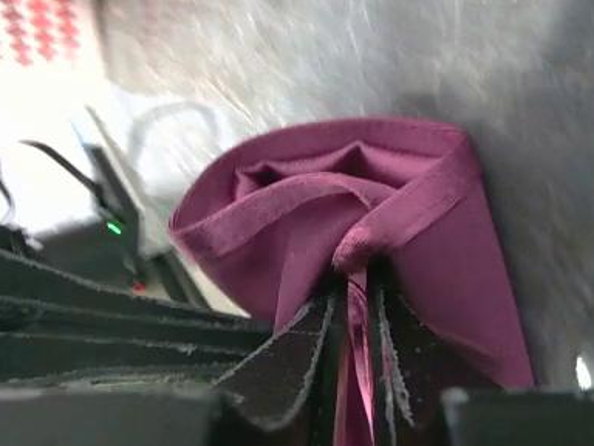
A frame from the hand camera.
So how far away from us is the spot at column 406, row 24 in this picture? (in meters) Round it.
0.13 meters.
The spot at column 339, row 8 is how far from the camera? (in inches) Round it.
6 inches.
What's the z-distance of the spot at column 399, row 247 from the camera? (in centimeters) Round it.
12 centimeters.
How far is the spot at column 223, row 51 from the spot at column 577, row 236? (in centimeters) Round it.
15 centimeters.
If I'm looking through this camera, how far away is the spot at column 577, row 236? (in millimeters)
103 millimeters.
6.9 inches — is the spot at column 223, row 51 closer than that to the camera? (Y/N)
N.
